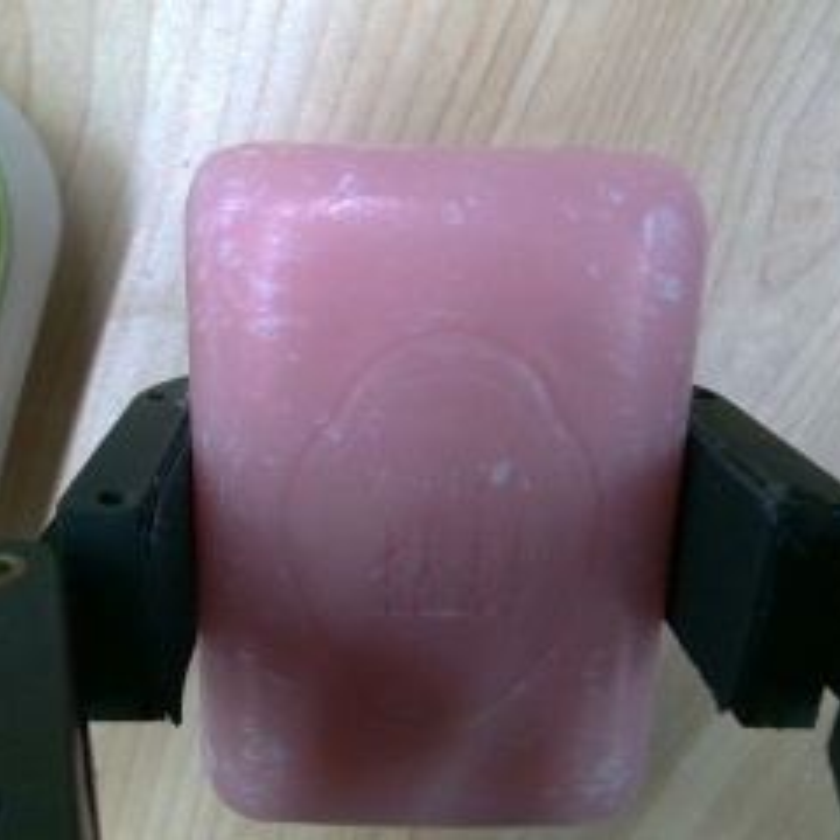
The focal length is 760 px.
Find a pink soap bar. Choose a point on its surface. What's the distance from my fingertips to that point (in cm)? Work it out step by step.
Where the fingertips would meet: pixel (411, 433), depth ≈ 11.2 cm
Pink soap bar: pixel (442, 295), depth ≈ 7.0 cm
Ahead = object depth − fingertip depth = 7.0 − 11.2 = -4.2 cm
Right of the fingertips ≈ -0.1 cm
Down from the fingertips ≈ -1.3 cm
Straight-line distance = √(ahead² + right² + down²) = √((-4.2)² + (-0.1)² + (-1.3)²) = 4.4 cm
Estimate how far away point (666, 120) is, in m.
0.12
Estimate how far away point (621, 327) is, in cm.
7.1
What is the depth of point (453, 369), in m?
0.07
